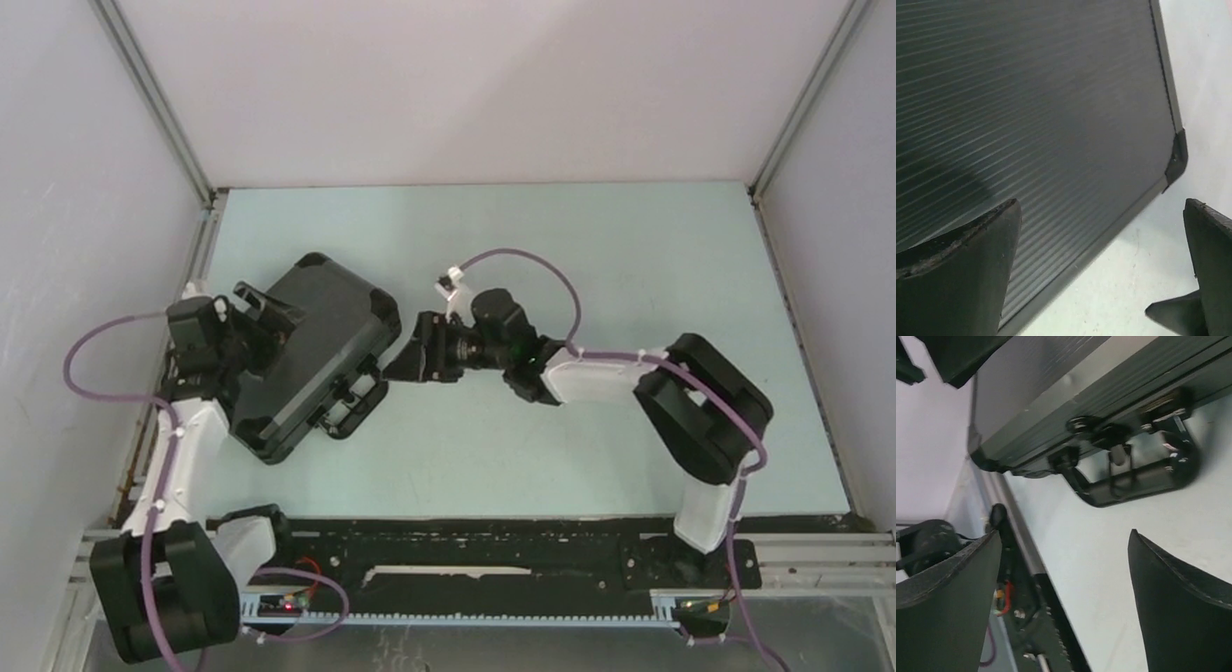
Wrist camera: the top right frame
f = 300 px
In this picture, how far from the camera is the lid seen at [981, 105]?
0.144m
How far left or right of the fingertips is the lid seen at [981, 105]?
left: 0.057m
